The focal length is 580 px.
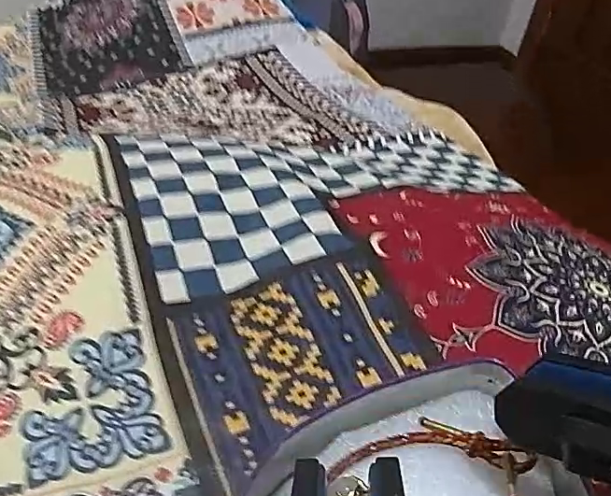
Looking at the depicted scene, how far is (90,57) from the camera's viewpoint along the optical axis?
0.531 metres

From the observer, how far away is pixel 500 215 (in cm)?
28.4

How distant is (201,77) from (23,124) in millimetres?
177

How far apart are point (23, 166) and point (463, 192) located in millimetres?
236

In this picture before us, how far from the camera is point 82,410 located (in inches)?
7.04

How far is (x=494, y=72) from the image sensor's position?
2025 mm

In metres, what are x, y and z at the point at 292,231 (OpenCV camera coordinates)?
(-0.006, -0.007, 0.251)

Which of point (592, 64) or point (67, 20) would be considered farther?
point (592, 64)

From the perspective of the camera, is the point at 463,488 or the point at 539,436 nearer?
the point at 539,436

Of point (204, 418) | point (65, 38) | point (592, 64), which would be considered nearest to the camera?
point (204, 418)

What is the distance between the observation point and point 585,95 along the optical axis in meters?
1.763

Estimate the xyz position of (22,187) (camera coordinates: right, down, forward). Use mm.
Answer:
(-131, -32, 244)

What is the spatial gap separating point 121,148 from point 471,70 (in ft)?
6.386

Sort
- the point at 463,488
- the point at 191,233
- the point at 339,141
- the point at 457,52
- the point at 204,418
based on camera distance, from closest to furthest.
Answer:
the point at 463,488 → the point at 204,418 → the point at 191,233 → the point at 339,141 → the point at 457,52

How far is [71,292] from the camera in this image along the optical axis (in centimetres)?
21.0

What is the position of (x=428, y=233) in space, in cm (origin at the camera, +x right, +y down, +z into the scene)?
(5.5, -0.7, 25.6)

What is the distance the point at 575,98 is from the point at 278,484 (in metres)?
1.999

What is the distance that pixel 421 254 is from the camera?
244mm

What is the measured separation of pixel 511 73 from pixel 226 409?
7.053 feet

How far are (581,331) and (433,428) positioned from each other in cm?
9.5

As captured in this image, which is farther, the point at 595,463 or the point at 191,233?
the point at 191,233

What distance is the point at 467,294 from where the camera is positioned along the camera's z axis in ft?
0.752

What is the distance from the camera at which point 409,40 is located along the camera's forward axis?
181.6 centimetres
